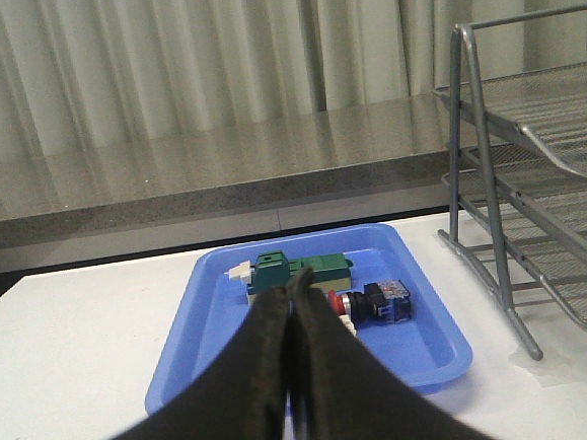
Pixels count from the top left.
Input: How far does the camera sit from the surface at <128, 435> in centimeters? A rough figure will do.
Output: 6
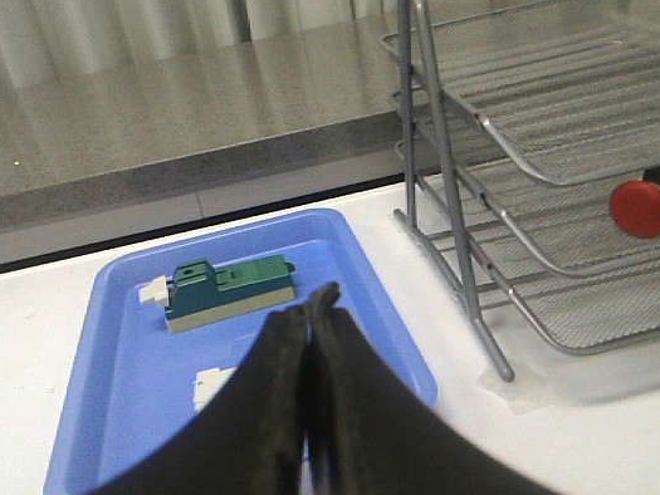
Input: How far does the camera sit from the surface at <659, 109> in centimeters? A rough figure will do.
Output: 44
